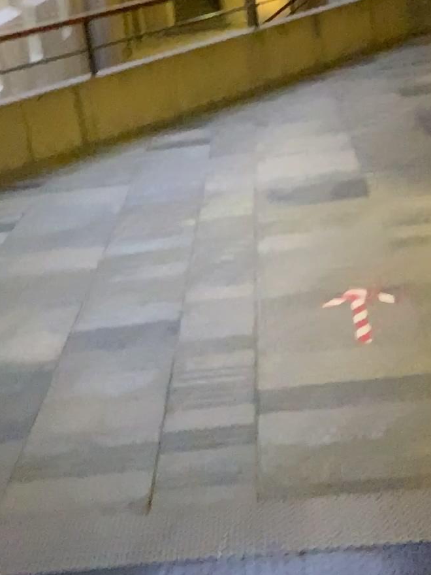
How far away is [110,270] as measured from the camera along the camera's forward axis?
15.7 ft

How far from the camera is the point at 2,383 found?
386cm

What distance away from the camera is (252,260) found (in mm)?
4647

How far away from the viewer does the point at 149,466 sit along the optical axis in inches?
124

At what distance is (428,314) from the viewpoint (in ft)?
12.9

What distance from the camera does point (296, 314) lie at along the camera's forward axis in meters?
4.07

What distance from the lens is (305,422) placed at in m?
3.28

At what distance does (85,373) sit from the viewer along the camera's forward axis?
12.6 ft
